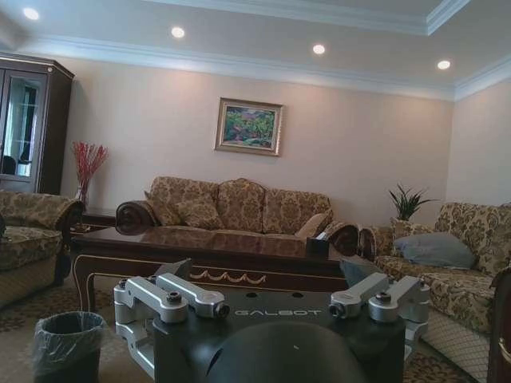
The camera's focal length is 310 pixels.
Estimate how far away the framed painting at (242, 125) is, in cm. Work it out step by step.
Physical size ~ 78.6 cm
Edges: (217, 123), (280, 130)
Size in pixels = sqrt((280 - 217)**2 + (130 - 123)**2) = 63 px
Depth = focal length * physical size / size in pixels = 310 * 78.6 / 63 = 386.8 cm
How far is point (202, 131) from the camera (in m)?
3.84
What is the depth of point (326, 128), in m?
3.92
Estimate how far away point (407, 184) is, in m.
3.95
